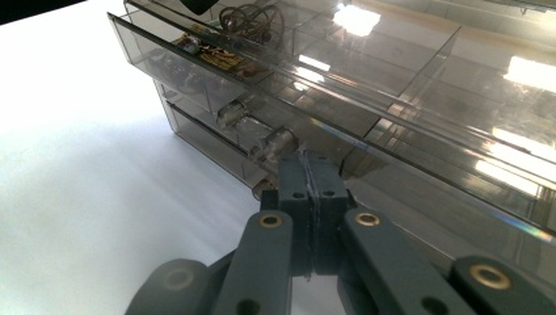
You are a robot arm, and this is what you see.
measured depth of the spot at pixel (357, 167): 0.087 metres
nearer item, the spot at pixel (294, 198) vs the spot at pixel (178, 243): the spot at pixel (294, 198)
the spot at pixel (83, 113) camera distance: 0.253 metres
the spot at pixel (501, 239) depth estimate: 0.067 metres
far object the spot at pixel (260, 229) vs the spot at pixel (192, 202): the spot at pixel (192, 202)
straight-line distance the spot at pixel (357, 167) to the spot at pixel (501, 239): 0.039 metres
